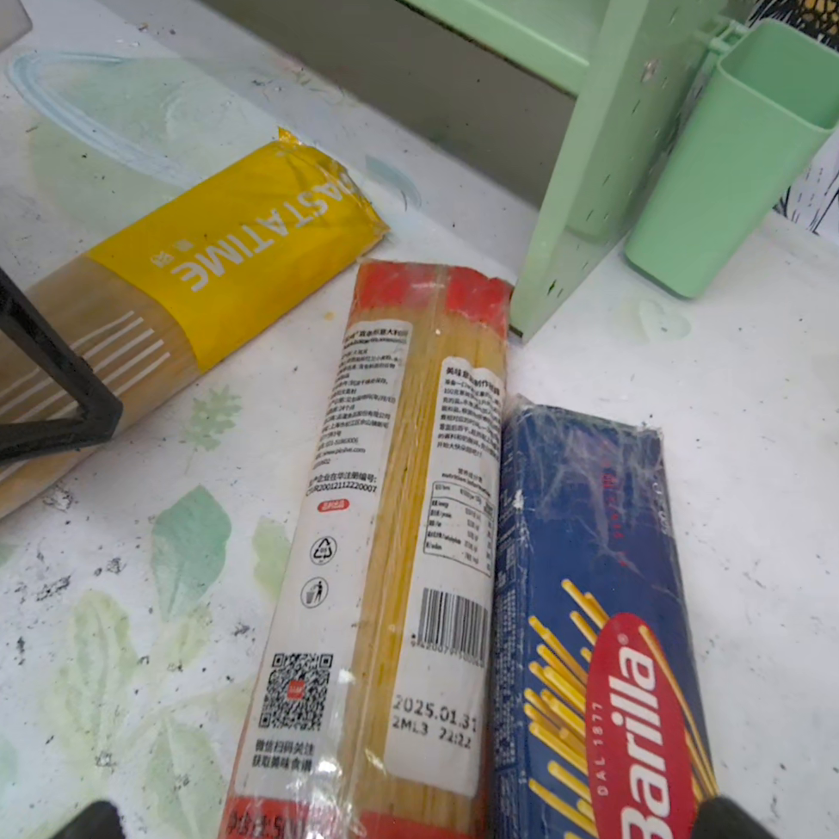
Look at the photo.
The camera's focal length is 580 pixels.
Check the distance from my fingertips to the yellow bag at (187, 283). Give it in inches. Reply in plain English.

The gap between the jaw tips and the yellow bag is about 9.3 in.

